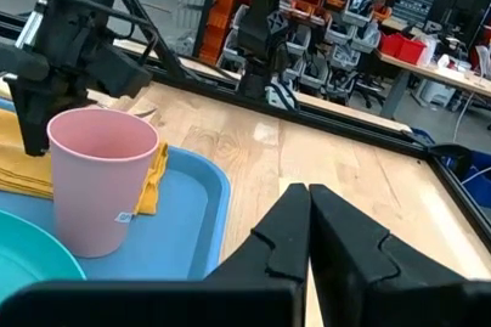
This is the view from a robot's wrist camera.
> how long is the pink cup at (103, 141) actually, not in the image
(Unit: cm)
12.3 centimeters
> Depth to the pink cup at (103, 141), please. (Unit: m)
0.343 meters
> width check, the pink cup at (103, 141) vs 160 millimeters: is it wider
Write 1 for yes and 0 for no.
0
